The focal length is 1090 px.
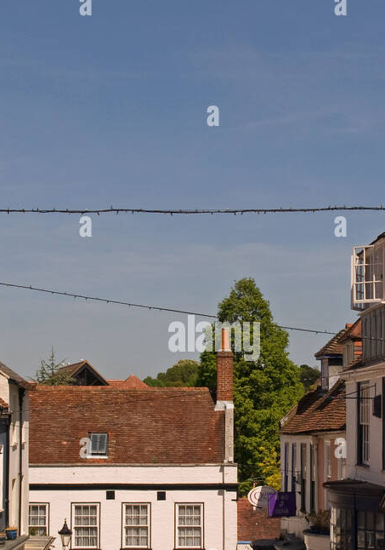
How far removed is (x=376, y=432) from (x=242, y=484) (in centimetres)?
3614

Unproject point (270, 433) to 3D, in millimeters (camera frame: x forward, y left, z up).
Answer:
(59889, -4356, -8821)

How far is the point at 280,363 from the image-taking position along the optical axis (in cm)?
6118

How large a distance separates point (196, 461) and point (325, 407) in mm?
10759

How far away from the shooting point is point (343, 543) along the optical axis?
23.4 metres

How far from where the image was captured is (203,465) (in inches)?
1693

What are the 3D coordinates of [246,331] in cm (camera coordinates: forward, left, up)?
(6189, -306, -323)

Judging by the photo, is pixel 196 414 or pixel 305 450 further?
pixel 196 414

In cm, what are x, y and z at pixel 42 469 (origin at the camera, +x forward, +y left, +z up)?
(4312, 604, -778)

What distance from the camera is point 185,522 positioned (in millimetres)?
42649

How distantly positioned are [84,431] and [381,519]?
24735 mm

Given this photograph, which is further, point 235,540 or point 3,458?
point 235,540

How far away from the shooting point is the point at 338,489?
2280cm

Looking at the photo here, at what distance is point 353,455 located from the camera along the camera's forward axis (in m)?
27.4

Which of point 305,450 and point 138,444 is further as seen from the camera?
point 138,444

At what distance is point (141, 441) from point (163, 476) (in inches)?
78.2

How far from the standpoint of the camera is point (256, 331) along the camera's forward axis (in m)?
61.8

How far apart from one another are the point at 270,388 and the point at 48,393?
58.4 ft

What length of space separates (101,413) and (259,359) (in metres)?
16.8

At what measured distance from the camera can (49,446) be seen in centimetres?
4416

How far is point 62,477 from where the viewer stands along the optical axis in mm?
43136
